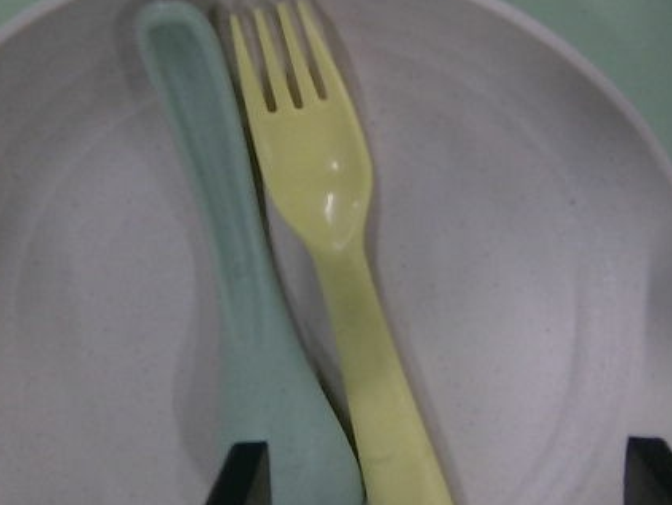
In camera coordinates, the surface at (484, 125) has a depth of 17.4 cm.
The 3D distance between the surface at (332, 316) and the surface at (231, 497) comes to 6.0 cm.
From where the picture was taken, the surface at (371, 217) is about 18.3 cm away.
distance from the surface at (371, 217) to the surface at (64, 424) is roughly 9.6 cm
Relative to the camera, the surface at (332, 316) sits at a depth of 18.3 cm.
